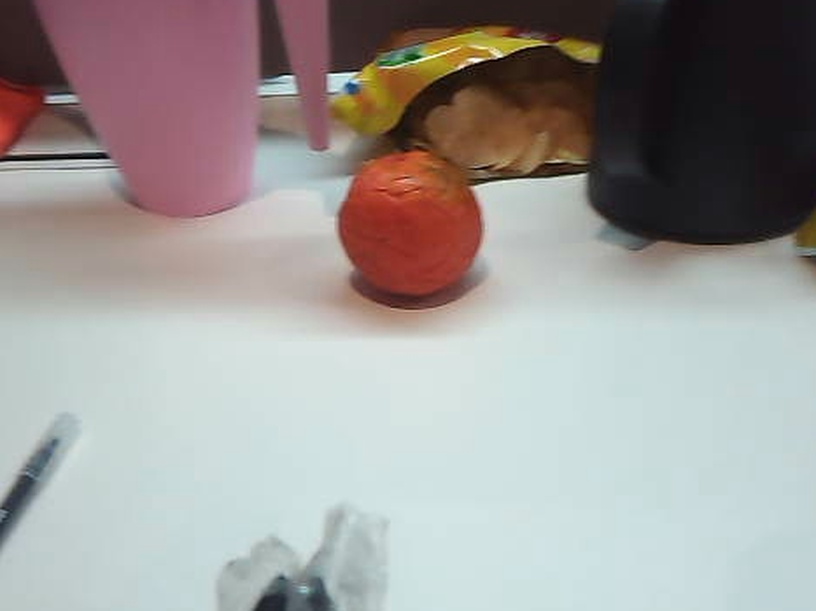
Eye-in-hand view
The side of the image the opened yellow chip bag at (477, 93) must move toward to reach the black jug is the right.
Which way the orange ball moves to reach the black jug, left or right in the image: right.
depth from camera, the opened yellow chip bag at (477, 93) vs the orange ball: farther
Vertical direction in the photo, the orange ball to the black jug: up.
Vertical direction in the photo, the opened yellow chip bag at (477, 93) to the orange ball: down.
